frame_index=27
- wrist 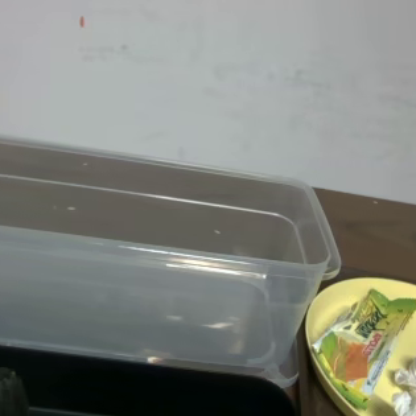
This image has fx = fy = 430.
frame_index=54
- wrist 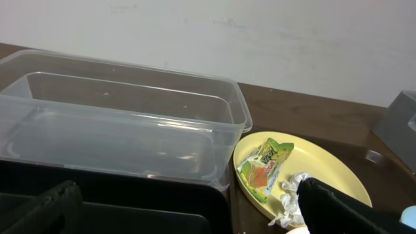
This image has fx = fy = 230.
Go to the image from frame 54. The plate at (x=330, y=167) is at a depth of 358 mm.
